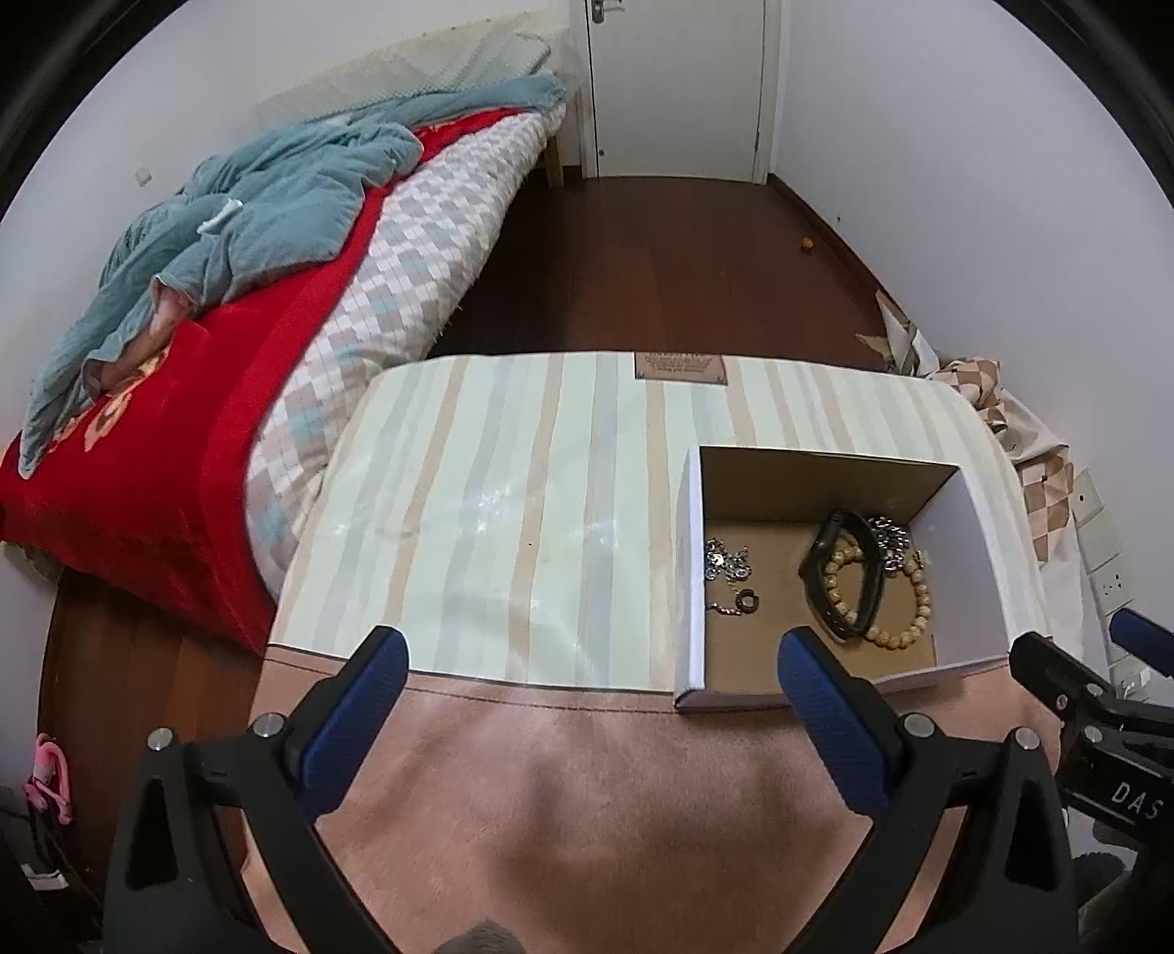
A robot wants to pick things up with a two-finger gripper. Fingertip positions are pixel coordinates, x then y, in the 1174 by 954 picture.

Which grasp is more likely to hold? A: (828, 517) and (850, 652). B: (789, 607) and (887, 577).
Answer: B

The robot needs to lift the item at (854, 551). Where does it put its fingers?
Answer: [[772, 582], [893, 572]]

